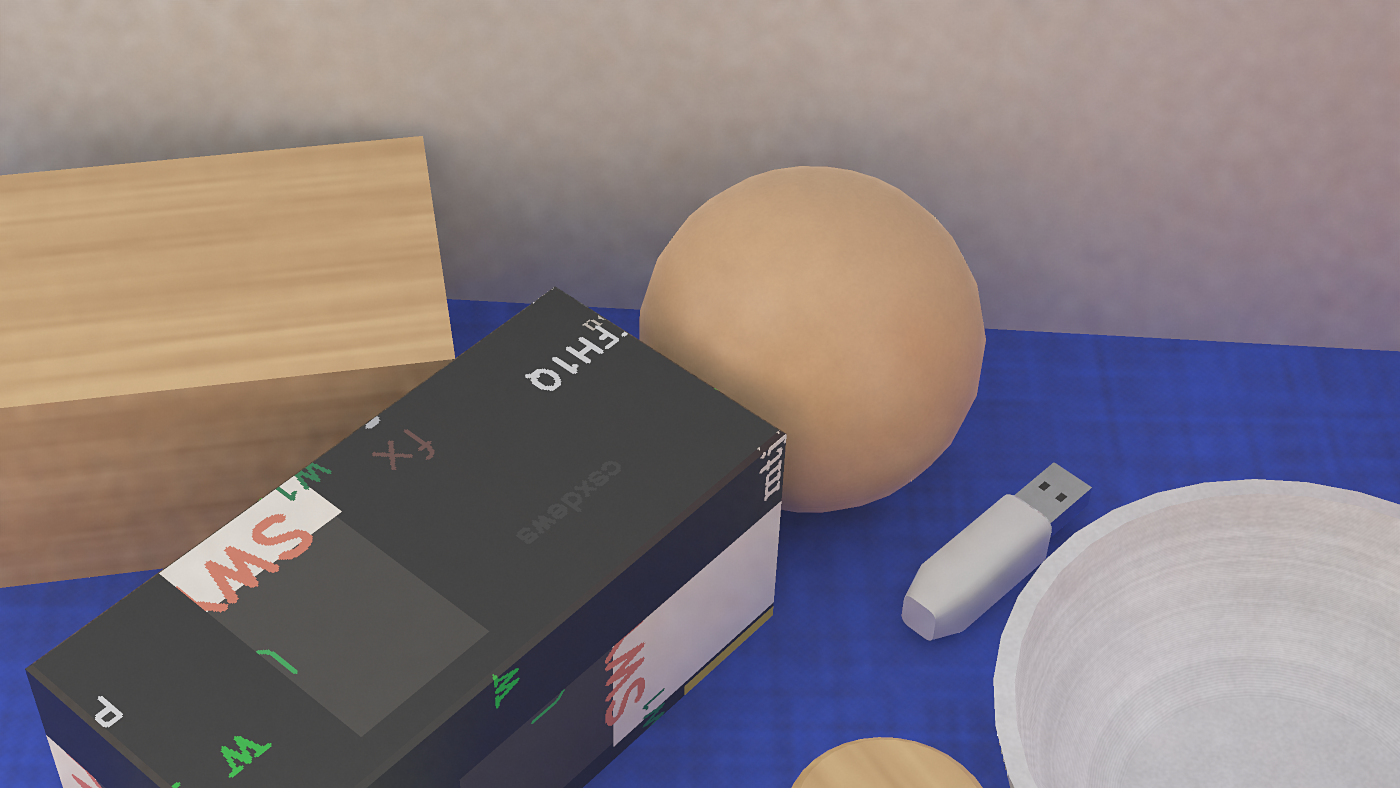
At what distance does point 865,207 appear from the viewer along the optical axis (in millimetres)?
340

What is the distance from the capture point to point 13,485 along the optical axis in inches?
13.34

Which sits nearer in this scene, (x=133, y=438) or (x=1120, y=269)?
(x=133, y=438)

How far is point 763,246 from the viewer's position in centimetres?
33.6

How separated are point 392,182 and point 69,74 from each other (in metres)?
0.060

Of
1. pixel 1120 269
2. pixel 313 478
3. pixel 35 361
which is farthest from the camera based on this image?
pixel 1120 269

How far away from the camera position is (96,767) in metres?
0.292

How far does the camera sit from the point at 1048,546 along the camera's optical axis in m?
0.366

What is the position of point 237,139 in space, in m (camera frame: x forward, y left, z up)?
(0.380, 0.081, 0.044)

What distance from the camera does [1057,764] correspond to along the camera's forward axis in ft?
1.053

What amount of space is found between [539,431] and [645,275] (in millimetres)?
83

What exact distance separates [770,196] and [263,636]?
10.6 centimetres

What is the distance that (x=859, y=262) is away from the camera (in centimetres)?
33.4

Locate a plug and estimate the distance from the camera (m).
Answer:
[992, 554], 0.350 m

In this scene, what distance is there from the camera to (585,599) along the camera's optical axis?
300 mm

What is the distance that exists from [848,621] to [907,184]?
0.257 feet

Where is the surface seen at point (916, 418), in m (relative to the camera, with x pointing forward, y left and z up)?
(0.339, -0.034, -0.004)

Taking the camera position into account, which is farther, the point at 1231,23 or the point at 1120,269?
the point at 1120,269
